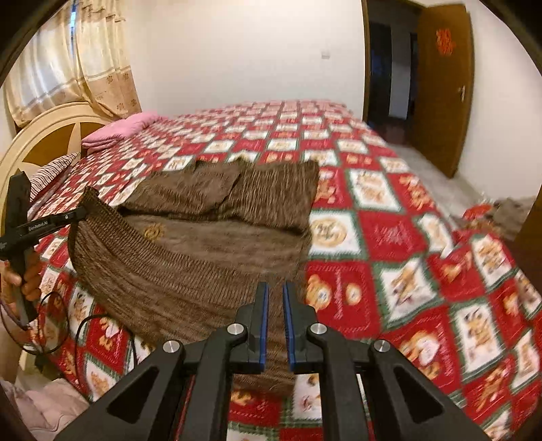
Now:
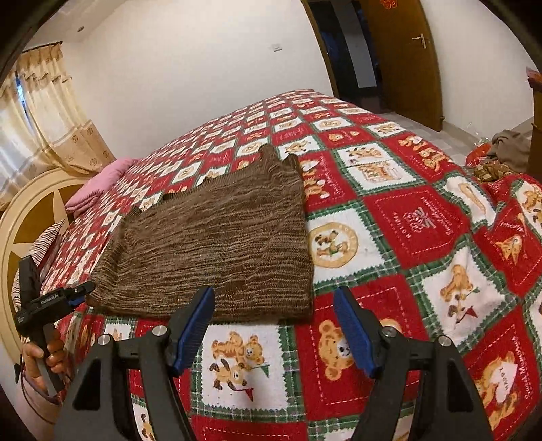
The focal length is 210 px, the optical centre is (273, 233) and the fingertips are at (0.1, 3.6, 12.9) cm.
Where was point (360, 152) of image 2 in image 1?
[366, 178]
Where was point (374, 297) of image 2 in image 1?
[347, 271]
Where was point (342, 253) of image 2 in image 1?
[333, 239]
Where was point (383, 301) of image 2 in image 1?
[353, 275]
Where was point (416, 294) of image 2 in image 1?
[374, 278]
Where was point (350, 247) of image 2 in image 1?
[340, 237]
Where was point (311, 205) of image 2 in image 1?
[319, 204]
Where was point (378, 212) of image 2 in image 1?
[365, 222]
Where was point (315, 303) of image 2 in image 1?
[308, 264]
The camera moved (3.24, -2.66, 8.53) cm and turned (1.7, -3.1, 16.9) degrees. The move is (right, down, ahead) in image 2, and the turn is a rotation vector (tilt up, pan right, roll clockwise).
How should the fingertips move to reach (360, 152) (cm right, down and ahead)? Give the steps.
Same point in image 1: (366, 178)
Lens distortion: too large to triangulate
Depth: about 29.2 cm
Right of the camera: about 13.7 cm
Down from the camera: about -12.7 cm
From the fingertips = (right, down, depth) - fingertips = (13.7, -12.7, 29.2) - (0.1, 3.6, 12.9) = (13.6, -16.3, 16.3) cm
Between the fingers? no
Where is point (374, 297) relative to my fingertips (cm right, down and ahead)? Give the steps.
Same point in image 1: (347, 271)
Lens distortion: too large to triangulate
Depth: about 14.1 cm
Right of the camera: about 7.7 cm
Down from the camera: about 4.9 cm
From the fingertips = (right, down, depth) - fingertips = (7.7, 4.9, 14.1) - (0.1, 3.6, 12.9) = (7.6, 1.3, 1.2) cm
Between the fingers? no
